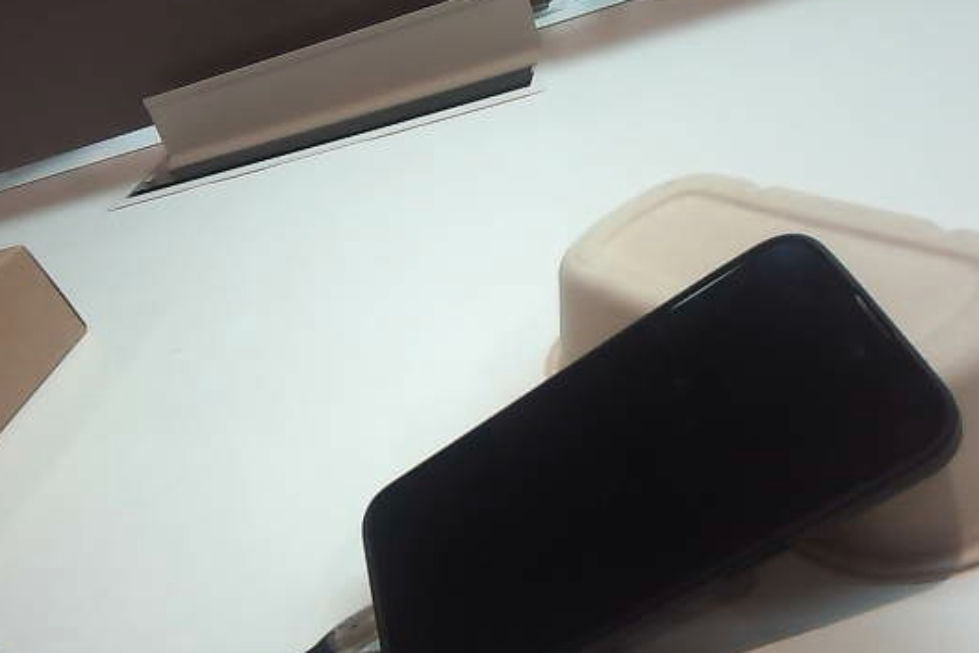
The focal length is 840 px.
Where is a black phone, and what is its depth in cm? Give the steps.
Position in the image: (757, 410)
Edges: (375, 610), (898, 330)
Apparent size = sqrt((898 - 375)^2 + (610 - 330)^2) = 593 px
Real size: about 16.5 cm
Depth = focal length * real size / apparent size = 840 * 16.5 / 593 = 23.4 cm
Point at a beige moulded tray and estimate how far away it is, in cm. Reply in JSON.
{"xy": [972, 299], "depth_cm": 23.1}
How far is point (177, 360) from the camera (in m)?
0.474
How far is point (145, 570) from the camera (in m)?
0.337
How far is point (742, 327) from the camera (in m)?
0.231
